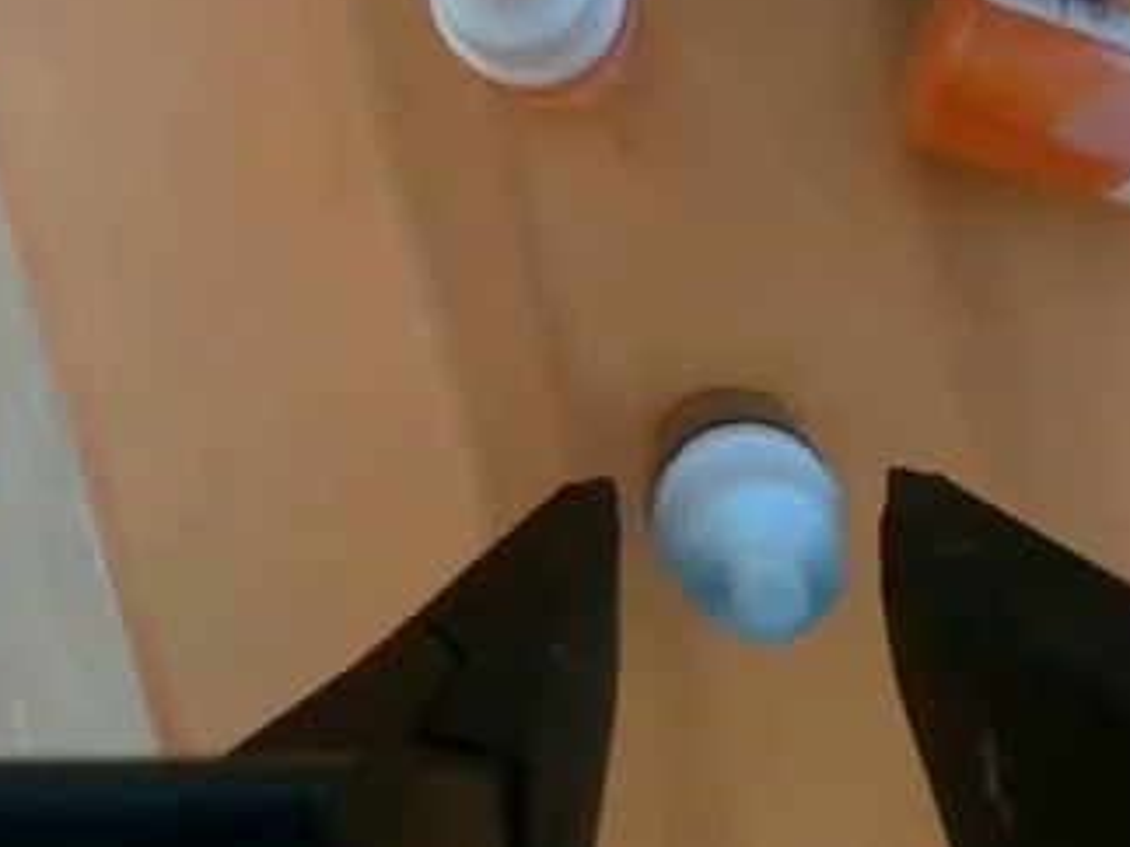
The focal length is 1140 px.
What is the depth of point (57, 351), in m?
0.129
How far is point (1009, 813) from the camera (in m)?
0.077
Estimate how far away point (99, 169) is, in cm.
12.7
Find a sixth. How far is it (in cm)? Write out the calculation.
Position in the image: (739, 516)
Endpoints: (655, 518), (841, 518)
Size in the image = 841 - 655 = 186 px
Real size ≈ 1.6 cm
Distance from the camera = focal length · real size / size in the image = 1140 · 1.6 / 186 = 9.8 cm
